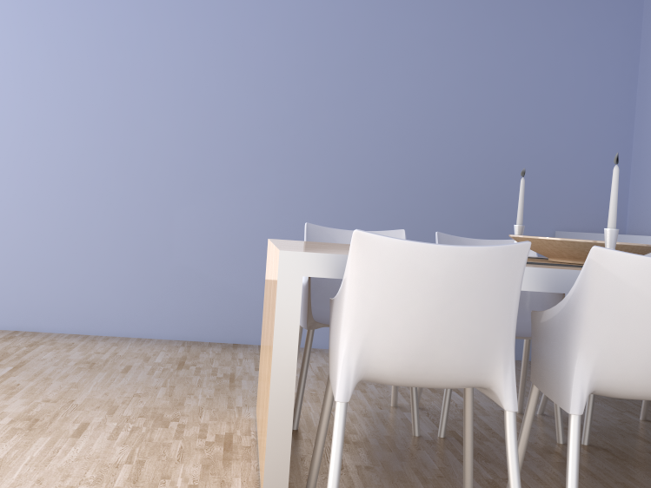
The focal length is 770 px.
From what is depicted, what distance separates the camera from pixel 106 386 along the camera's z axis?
11.1 feet

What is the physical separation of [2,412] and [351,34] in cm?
307

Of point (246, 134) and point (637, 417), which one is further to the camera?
point (246, 134)

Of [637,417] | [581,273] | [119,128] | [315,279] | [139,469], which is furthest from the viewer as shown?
[119,128]

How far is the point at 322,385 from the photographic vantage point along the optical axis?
3.79 meters

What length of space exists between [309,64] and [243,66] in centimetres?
41

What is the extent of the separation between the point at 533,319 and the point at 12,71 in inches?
143

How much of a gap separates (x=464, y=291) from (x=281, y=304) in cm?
51

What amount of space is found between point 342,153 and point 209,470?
9.06 feet

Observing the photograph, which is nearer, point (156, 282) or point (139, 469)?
point (139, 469)

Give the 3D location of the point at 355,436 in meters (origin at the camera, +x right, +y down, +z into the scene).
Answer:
(0.11, 0.73, 2.93)

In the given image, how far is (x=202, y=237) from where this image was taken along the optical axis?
4744mm

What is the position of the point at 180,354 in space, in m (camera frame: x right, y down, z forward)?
(-0.81, 0.62, 4.29)

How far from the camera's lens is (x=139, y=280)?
4712 mm

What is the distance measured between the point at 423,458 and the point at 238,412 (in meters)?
0.82

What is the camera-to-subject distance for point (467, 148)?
4899 mm

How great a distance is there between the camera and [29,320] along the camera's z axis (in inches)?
183

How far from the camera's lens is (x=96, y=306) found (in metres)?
4.69

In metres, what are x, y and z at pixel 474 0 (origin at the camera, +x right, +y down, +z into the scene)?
(0.94, -1.53, 4.87)

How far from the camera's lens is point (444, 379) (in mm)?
1935

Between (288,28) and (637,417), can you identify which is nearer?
(637,417)

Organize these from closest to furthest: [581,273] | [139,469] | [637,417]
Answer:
1. [581,273]
2. [139,469]
3. [637,417]

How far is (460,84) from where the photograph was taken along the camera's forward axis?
488 cm
